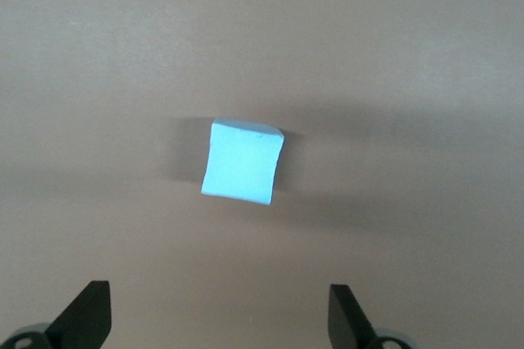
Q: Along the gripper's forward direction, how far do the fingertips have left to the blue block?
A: about 14.1 centimetres
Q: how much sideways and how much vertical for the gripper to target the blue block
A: right by 1.2 centimetres / up by 6.3 centimetres
